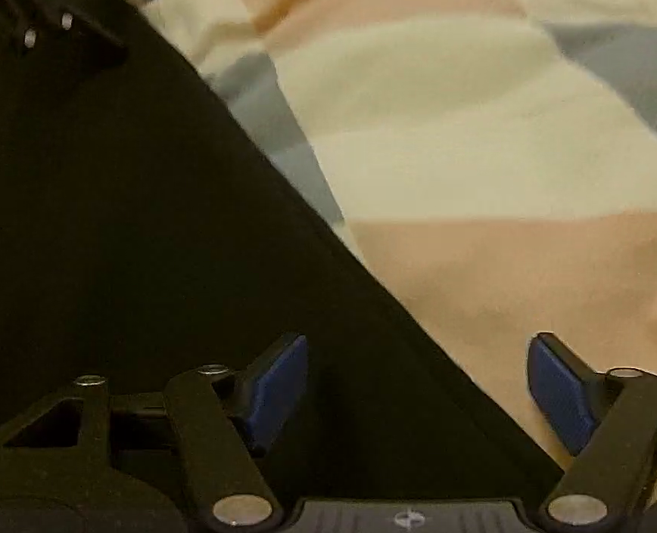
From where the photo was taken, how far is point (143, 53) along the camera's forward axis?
0.930 ft

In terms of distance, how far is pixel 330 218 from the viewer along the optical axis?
0.202 metres

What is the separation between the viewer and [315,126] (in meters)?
0.227

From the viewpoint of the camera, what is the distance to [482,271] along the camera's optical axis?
174mm

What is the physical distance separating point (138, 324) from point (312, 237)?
0.069 metres

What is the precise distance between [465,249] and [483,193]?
0.022 meters

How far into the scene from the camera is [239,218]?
211 millimetres

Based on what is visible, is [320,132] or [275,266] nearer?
[275,266]

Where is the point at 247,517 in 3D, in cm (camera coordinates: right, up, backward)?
(-1.0, -2.9, -6.0)

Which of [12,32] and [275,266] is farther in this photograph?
[12,32]

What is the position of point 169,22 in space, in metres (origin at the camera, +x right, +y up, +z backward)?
(-0.097, 0.140, -0.303)

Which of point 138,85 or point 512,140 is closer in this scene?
point 512,140

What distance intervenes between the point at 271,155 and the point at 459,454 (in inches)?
5.50

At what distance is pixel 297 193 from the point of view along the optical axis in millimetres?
208

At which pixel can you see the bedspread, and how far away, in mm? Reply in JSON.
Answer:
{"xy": [643, 81], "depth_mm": 186}

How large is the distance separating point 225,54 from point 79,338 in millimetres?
160

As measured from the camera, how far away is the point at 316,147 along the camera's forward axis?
220 mm

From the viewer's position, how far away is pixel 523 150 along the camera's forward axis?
18.9 cm
